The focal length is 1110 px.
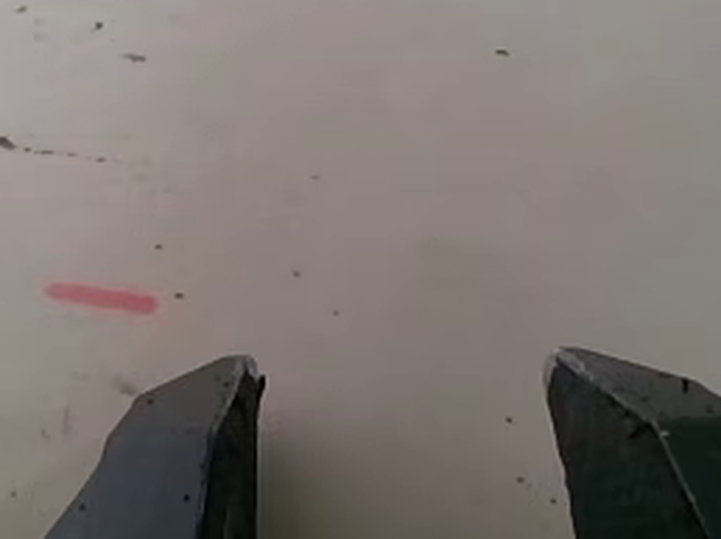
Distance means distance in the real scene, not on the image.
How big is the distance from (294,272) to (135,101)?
1.29 inches

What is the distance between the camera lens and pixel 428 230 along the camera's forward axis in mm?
132

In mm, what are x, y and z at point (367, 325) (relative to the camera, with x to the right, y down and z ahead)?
(1, 6, 120)

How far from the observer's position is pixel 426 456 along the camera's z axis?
0.109m

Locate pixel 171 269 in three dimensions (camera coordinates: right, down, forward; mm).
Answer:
(-21, 0, 120)

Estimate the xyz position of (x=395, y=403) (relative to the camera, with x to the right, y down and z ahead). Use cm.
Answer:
(0.3, 1.4, 11.3)

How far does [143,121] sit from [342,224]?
0.028 m

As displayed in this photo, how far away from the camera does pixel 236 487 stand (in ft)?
0.262

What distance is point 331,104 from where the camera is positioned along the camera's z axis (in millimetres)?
144

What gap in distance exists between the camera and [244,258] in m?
0.124

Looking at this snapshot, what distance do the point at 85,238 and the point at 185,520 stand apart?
0.059 m

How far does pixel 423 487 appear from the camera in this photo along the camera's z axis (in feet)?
0.350

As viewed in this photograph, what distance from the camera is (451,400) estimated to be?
0.375ft

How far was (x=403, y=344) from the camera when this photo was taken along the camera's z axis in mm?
119

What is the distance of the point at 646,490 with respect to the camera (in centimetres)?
7.9
